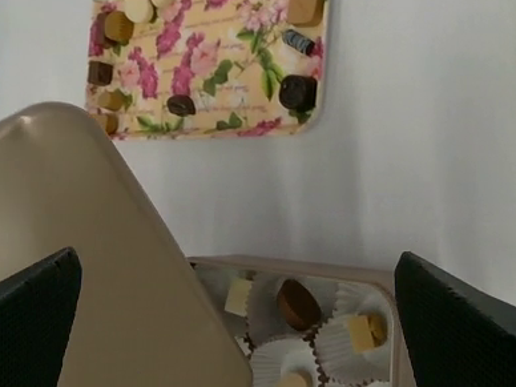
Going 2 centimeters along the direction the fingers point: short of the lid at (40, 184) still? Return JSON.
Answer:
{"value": true}
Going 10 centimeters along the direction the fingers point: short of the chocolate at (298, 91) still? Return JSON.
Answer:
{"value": true}
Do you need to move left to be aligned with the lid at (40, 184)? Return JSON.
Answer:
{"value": true}
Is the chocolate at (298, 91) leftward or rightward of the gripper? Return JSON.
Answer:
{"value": "right"}
